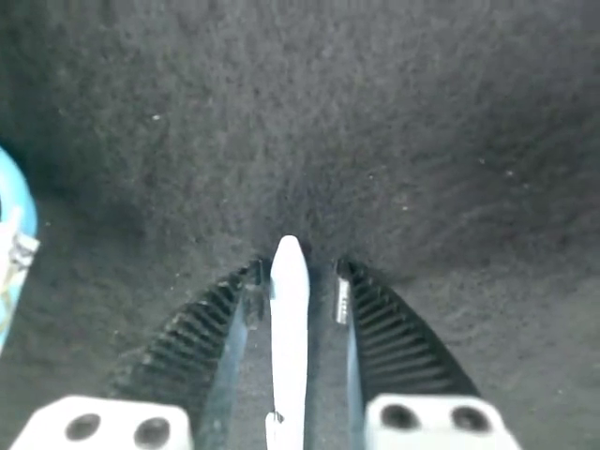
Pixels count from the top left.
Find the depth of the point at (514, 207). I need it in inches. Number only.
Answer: 4.3
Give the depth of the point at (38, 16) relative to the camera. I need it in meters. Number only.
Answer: 0.089
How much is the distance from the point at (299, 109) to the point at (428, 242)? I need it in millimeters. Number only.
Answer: 51
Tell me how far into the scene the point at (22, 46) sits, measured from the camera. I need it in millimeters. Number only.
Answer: 93
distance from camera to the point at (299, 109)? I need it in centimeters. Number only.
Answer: 9.7
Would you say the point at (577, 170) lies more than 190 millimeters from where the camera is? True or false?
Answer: False
